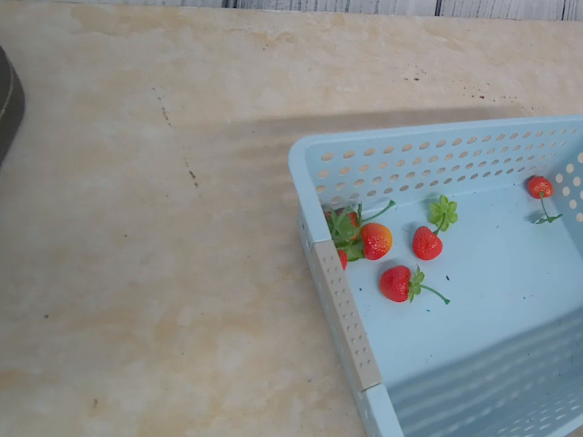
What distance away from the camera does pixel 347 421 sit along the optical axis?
10.04 inches

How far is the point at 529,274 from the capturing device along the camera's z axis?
0.32 m

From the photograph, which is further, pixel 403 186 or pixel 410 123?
pixel 410 123

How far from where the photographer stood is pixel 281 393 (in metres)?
0.26

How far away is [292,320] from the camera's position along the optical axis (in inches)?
11.12

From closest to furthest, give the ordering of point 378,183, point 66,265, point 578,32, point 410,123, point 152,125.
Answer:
point 66,265 → point 378,183 → point 152,125 → point 410,123 → point 578,32

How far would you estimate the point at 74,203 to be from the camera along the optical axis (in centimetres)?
30.3

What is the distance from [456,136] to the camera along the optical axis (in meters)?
0.28

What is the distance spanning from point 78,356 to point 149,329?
0.115 ft

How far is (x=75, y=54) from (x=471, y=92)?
34.1cm

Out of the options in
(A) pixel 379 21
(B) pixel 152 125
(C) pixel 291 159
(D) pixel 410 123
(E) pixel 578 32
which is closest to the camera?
(C) pixel 291 159

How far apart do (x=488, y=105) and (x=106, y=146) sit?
0.35 meters

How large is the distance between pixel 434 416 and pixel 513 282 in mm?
135

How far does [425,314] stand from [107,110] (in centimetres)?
26.2

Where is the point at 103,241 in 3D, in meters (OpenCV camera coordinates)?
(-0.109, 0.016, 0.294)

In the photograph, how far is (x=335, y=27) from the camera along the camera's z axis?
1.378 feet

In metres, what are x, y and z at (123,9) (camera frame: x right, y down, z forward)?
(-0.117, -0.146, 0.382)

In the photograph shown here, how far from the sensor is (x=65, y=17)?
0.37 meters

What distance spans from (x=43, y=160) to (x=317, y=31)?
0.24 metres

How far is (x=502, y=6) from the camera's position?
0.49 m

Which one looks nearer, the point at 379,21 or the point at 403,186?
the point at 403,186

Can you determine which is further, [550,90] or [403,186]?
[550,90]

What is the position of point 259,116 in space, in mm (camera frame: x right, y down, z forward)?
(-20, -75, 357)
